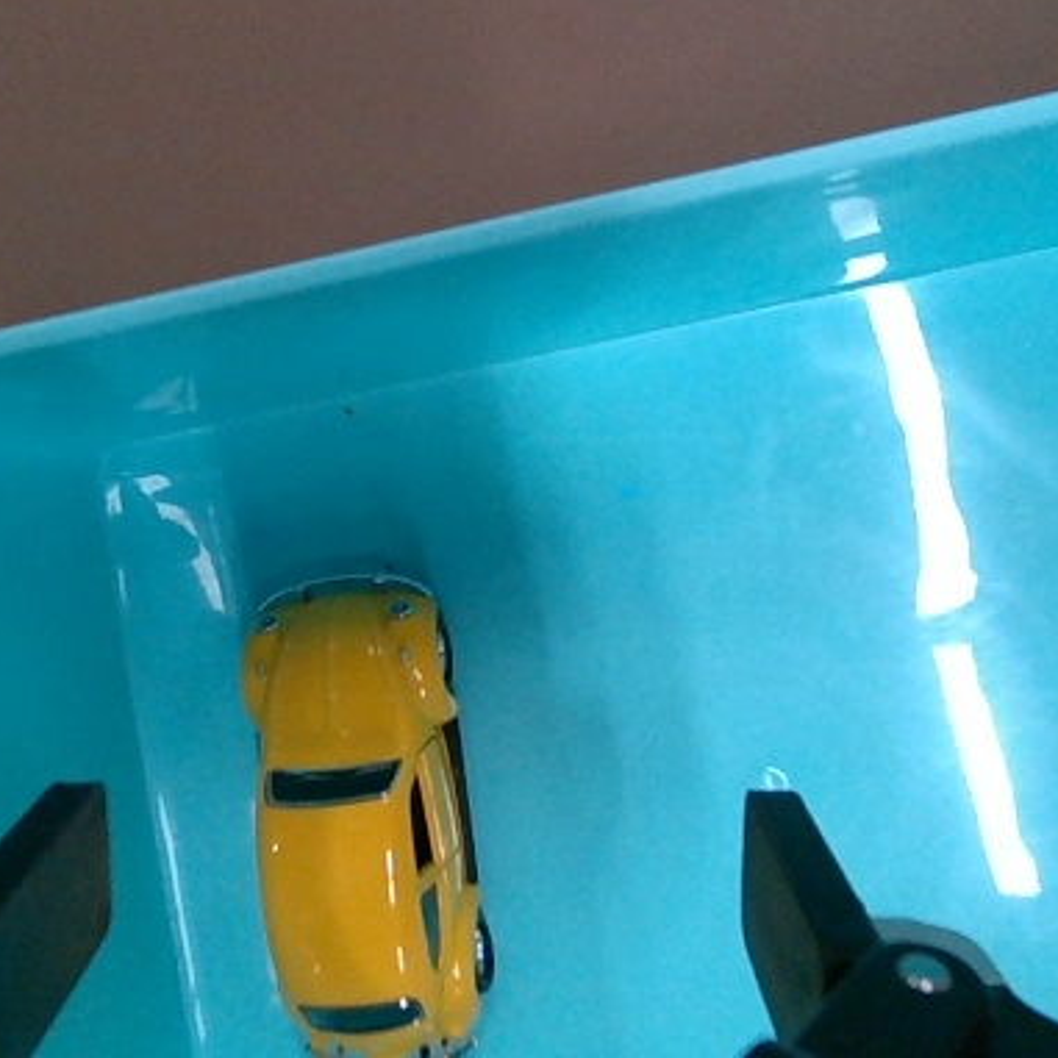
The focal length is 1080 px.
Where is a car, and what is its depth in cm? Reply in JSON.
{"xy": [365, 803], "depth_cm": 21.3}
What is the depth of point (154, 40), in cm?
26.4
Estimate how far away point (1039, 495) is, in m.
0.236
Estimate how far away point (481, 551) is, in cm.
24.9
